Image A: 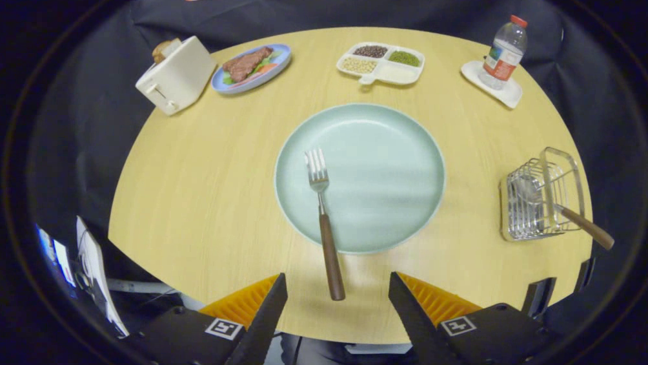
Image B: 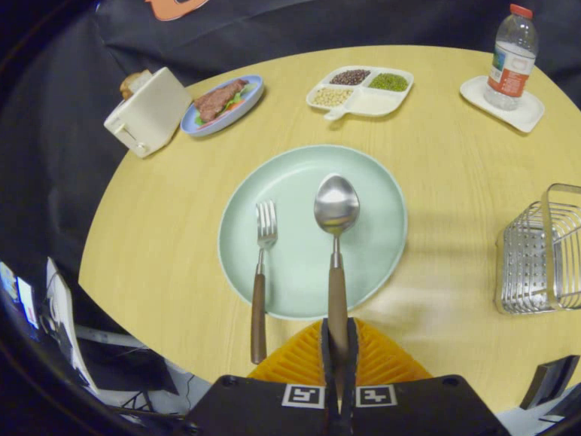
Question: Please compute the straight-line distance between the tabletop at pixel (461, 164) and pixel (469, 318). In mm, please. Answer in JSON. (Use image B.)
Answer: {"result_mm": 205}

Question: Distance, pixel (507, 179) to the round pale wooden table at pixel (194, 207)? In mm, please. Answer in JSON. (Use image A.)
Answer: {"result_mm": 470}

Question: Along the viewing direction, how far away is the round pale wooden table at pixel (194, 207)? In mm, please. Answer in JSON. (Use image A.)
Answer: {"result_mm": 292}

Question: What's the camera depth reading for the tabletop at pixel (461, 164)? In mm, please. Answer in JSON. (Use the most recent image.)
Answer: {"result_mm": 233}

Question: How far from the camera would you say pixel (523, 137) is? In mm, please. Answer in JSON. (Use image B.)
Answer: {"result_mm": 205}

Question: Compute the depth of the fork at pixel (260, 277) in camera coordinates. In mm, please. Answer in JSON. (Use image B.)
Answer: {"result_mm": 227}

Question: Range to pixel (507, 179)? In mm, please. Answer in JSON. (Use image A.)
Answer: {"result_mm": 194}

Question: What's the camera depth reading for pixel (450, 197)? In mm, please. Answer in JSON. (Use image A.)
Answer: {"result_mm": 228}

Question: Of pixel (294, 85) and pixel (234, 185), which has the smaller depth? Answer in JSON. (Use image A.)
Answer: {"result": "pixel (234, 185)"}

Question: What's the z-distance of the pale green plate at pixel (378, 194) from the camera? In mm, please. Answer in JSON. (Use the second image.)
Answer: {"result_mm": 243}

